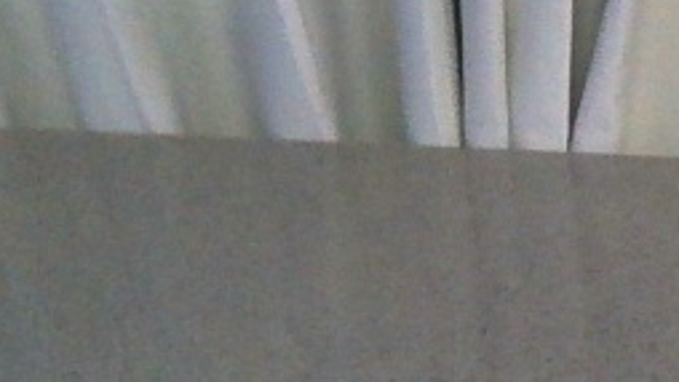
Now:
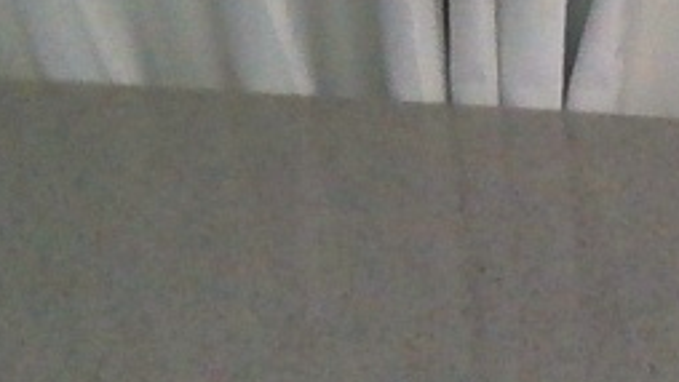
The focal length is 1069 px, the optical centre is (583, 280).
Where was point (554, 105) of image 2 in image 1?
[560, 147]
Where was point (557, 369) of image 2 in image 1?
[568, 380]
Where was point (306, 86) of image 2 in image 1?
[331, 134]
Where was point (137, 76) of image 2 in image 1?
[175, 126]
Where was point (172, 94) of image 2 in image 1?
[206, 143]
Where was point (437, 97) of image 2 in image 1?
[452, 142]
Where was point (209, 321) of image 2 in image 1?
[250, 343]
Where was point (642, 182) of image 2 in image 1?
[643, 215]
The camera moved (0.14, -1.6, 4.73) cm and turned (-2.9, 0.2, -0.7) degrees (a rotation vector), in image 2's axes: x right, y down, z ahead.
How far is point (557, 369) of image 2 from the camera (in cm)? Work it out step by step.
Same point in image 1: (568, 380)
Lens distortion: small
Without the rotation = (568, 380) rotated by (2.9, -0.2, 0.7) degrees = (563, 325)
Parallax in y = 325 - 369 = -44 px
Pixels from centre = 325 - 280 = 45 px
Depth = (focal length * move down - pixels from centre * move ahead) / parallax = (1069 * (-1.6) - 45 * 4.73) / (-44) = (-1710.4 - 212.85) / (-44) = -1923.25 / (-44) = 43.7 cm
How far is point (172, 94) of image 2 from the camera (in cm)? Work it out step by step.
Same point in image 1: (206, 143)
Lens distortion: small
Without the rotation = (206, 143) rotated by (2.9, -0.2, 0.7) degrees = (201, 83)
Parallax in x = 201 - 172 = 29 px
Pixels from centre = 201 - 583 = -382 px
Depth = (focal length * move right - pixels from centre * move ahead) / parallax = (1069 * 0.14 - (-382) * 4.73) / 29 = (149.66 - (-1806.86)) / 29 = 1956.52 / 29 = 67.5 cm
